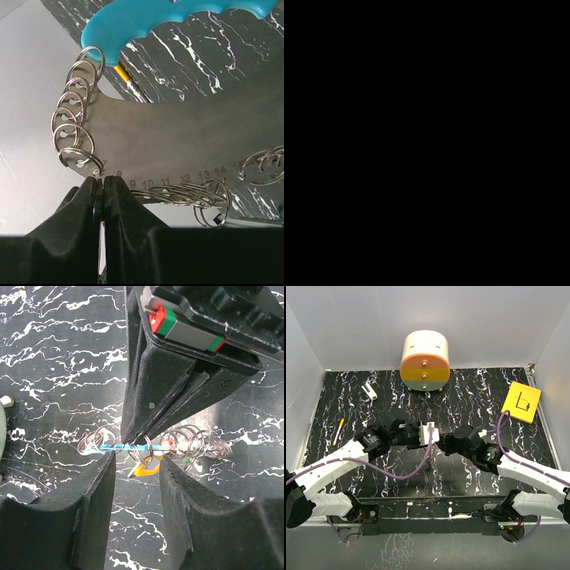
(1) Find the distance between the grey plate located at column 198, row 125 and the camera. A rough figure will do.
Solution: 7 inches
(2) What's the 3D distance the surface at column 36, row 100 to the teal handle located at column 183, row 2? A rough figure will do.
Solution: 26 inches
(3) is the teal handle located at column 183, row 2 behind the surface at column 231, row 96 depth-wise
Return a boolean.
Solution: false
